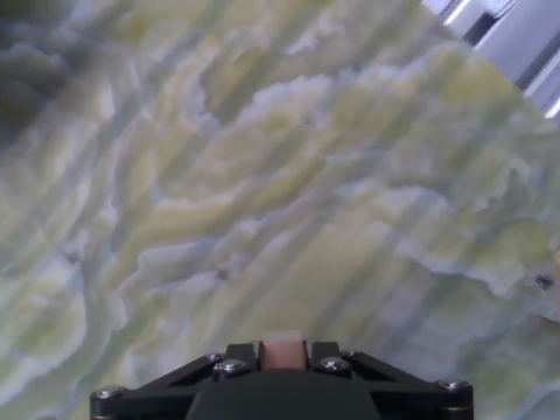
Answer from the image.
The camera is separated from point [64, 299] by 293 mm.
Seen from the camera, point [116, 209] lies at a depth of 292 mm.
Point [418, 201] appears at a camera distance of 297 mm.
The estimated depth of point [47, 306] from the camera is 293 mm.
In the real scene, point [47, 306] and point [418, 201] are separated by 213 mm, point to point.
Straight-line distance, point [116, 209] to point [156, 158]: 36 mm.
